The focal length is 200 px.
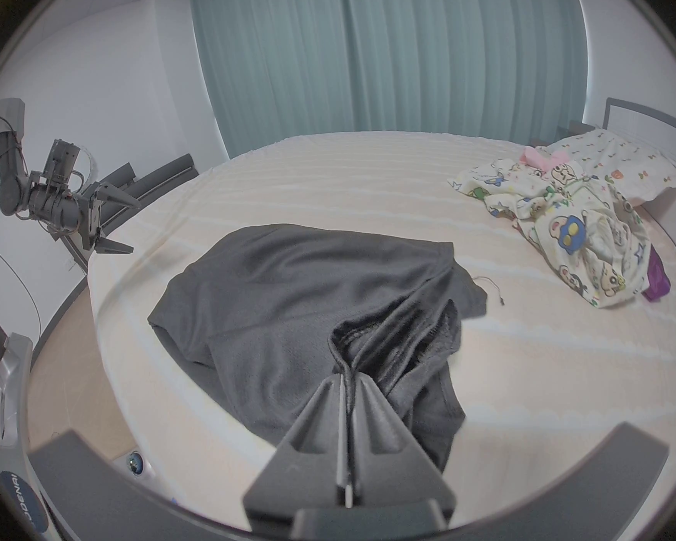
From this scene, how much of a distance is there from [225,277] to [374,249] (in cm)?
15.3

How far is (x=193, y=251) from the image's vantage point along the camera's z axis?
0.30 m

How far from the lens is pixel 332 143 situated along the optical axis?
826mm

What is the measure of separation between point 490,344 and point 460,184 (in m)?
0.32

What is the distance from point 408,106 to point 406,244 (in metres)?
1.49

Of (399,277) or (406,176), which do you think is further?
(406,176)

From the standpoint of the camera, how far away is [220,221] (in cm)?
37.0

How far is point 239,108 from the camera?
1.58 m

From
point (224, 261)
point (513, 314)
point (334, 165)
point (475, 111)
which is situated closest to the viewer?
point (513, 314)

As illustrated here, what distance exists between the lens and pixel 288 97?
1.36m

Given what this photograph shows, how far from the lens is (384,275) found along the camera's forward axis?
162 mm

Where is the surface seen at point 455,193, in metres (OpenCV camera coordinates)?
(0.215, -0.141, 0.319)

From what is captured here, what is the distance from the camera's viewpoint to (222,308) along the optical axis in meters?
0.17

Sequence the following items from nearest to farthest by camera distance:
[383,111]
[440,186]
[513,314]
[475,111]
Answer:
[513,314] → [440,186] → [475,111] → [383,111]

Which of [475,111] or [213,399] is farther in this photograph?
[475,111]

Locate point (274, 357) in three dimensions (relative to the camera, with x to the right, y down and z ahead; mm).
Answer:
(-44, 60, 128)

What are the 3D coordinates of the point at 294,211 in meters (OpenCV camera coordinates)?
(-0.076, -0.104, 0.341)

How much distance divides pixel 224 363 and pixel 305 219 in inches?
9.49

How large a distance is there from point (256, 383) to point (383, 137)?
1061mm

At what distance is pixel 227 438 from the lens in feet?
0.35

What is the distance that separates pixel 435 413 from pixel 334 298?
10.5 cm

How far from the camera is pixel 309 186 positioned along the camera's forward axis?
0.42m

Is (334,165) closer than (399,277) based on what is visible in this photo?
No
